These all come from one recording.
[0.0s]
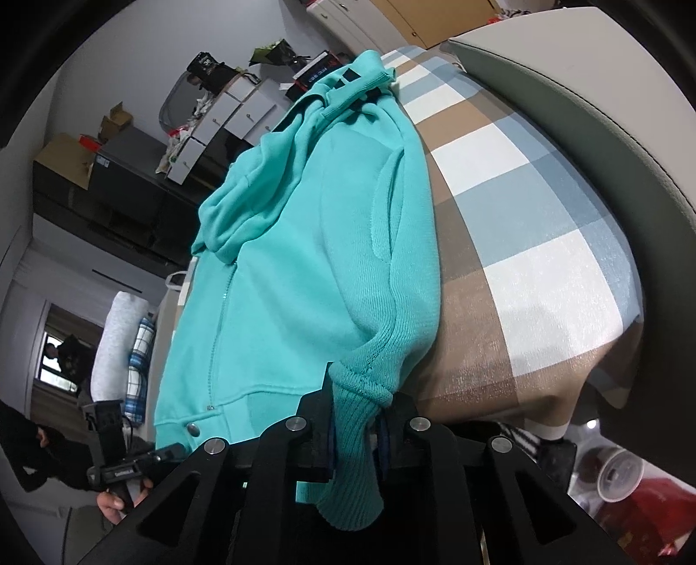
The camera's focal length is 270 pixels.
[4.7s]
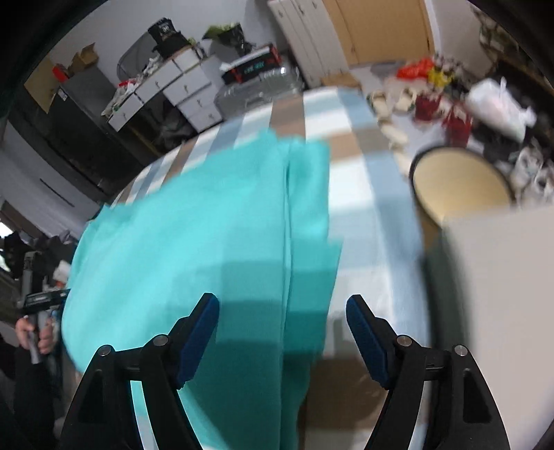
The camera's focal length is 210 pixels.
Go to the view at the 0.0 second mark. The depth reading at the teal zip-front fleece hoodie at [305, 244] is 22.6 cm.
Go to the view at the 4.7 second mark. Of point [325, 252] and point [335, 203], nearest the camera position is point [325, 252].
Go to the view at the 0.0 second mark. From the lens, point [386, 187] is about 17.7 cm away.
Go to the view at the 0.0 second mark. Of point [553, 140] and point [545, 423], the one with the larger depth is point [553, 140].
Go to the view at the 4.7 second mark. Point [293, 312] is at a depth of 14.2 cm.
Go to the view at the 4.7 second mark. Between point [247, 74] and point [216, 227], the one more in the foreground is point [216, 227].
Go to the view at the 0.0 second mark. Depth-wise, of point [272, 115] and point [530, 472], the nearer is point [530, 472].
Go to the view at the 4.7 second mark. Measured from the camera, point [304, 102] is 30.2 cm away.
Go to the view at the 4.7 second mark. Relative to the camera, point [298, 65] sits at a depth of 86.4 cm.
